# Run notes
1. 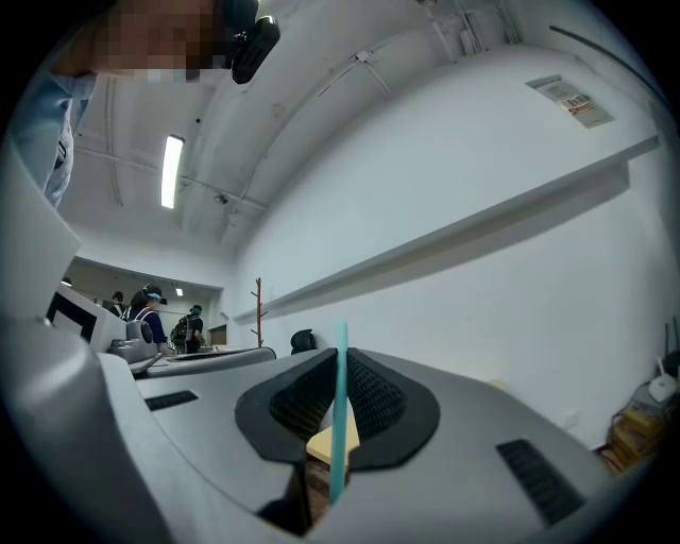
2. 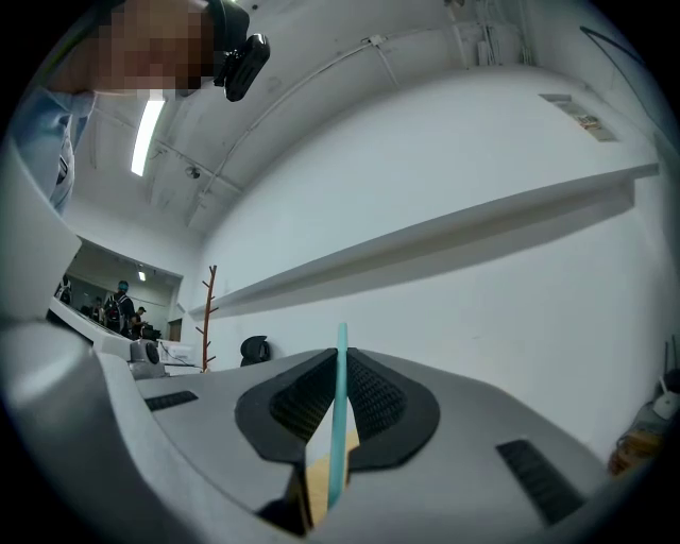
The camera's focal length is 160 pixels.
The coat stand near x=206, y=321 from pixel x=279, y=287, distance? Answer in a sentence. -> The direct distance between the coat stand near x=206, y=321 and pixel x=279, y=287 works out to 708 mm.
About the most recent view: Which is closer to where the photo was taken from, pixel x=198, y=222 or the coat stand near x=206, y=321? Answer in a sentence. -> Measured from the camera, the closer of pixel x=198, y=222 and the coat stand near x=206, y=321 is the coat stand near x=206, y=321.
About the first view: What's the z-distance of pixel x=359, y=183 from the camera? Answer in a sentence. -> Pixel x=359, y=183 lies at roughly 1090 mm from the camera.
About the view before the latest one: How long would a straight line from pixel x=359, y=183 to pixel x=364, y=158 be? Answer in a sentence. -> Measured in 3D, the distance from pixel x=359, y=183 to pixel x=364, y=158 is 243 mm.
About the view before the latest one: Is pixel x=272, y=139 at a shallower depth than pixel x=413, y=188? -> No
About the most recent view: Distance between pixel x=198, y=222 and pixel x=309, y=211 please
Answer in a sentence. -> In the real scene, pixel x=198, y=222 and pixel x=309, y=211 are separated by 3058 mm, point to point.
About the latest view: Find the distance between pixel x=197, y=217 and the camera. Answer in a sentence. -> Along the camera's viewing axis, pixel x=197, y=217 is 2304 mm out.
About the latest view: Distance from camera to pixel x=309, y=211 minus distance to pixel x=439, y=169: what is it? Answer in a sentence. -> Taking pixel x=439, y=169 as the reference, pixel x=309, y=211 is farther away by 354 mm.
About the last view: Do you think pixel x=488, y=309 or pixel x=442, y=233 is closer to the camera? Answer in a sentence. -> When pixel x=488, y=309 and pixel x=442, y=233 are compared by distance to the camera, the closer is pixel x=488, y=309.
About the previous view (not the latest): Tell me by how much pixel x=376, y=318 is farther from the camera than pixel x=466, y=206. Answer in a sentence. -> With pixel x=466, y=206 set to zero depth, pixel x=376, y=318 sits at 377 mm.
